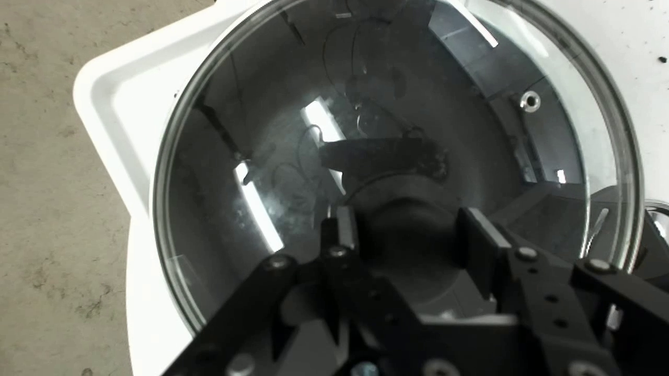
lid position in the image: [443, 94]
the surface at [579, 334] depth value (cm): 8.4
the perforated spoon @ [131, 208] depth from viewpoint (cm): No perforated spoon visible.
